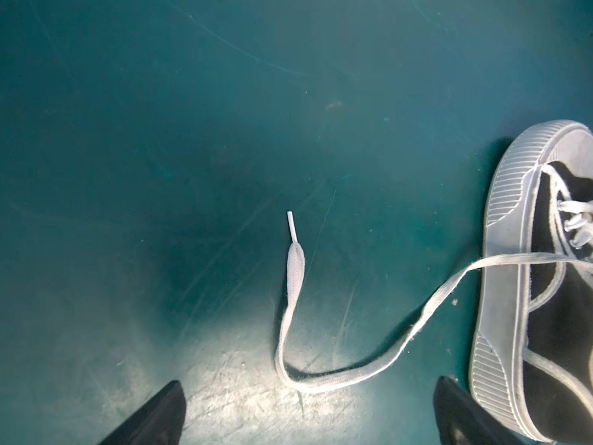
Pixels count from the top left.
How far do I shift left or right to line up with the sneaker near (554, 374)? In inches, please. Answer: 6.4 inches to the right
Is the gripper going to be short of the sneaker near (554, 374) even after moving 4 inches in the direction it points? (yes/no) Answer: no
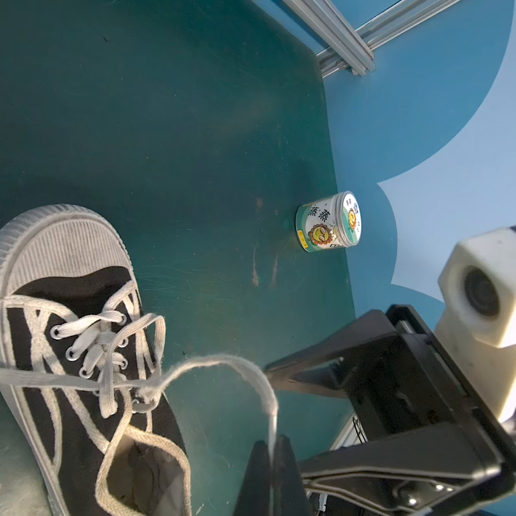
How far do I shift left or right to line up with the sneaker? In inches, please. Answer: 5.2 inches to the left
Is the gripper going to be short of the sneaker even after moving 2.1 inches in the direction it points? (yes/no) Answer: yes
